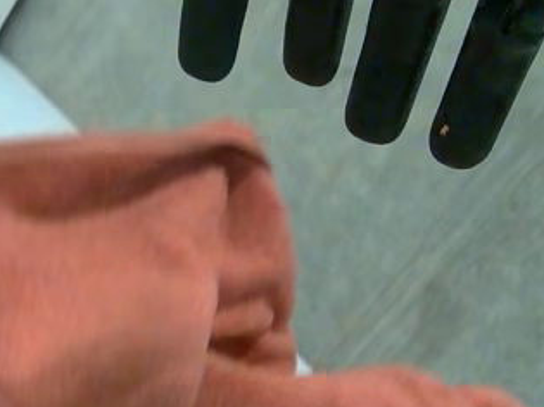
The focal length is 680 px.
Depth check: which is nearer the camera, the spot at x=158, y=97 or the spot at x=401, y=9? Answer in JSON. Answer: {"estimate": "spot at x=401, y=9"}
Compared with the spot at x=216, y=197, is the spot at x=524, y=209 closer to the camera? Answer in JSON. Answer: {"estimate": false}
is the spot at x=266, y=281 more distant from the lens than the spot at x=444, y=402
Answer in JSON. Answer: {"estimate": true}
Say how far the spot at x=266, y=281 is from the spot at x=158, y=97. Report lengths in metres. Answer in JSON. Answer: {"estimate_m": 0.358}
Give me the range from the camera to the spot at x=543, y=237. Report lengths in metres. Answer in JSON. Answer: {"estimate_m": 0.512}
